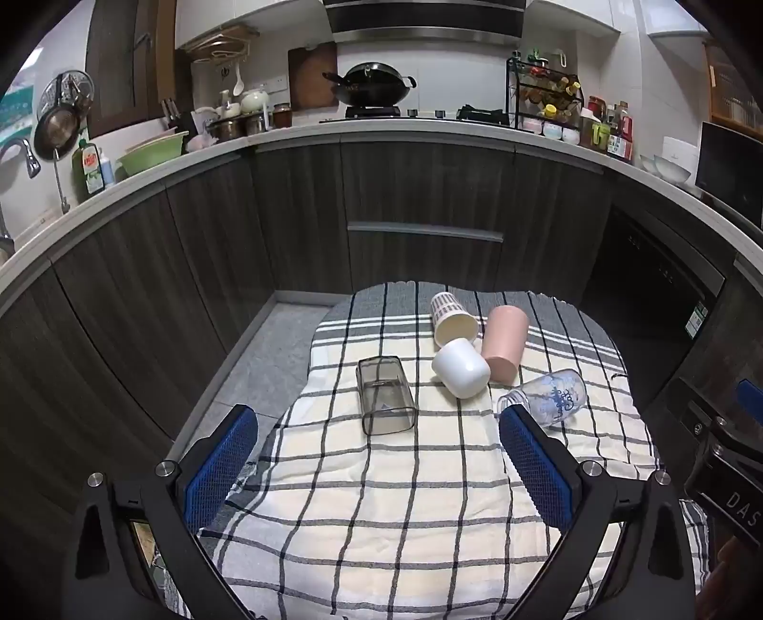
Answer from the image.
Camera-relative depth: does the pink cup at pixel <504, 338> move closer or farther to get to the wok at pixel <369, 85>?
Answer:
Farther
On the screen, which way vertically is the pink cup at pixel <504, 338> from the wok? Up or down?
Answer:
Down
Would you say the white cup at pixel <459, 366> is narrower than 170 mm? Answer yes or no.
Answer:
Yes
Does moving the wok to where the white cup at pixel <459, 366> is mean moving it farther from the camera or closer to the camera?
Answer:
Closer
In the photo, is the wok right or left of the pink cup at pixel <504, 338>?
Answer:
Left
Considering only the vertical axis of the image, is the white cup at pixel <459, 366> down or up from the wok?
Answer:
Down
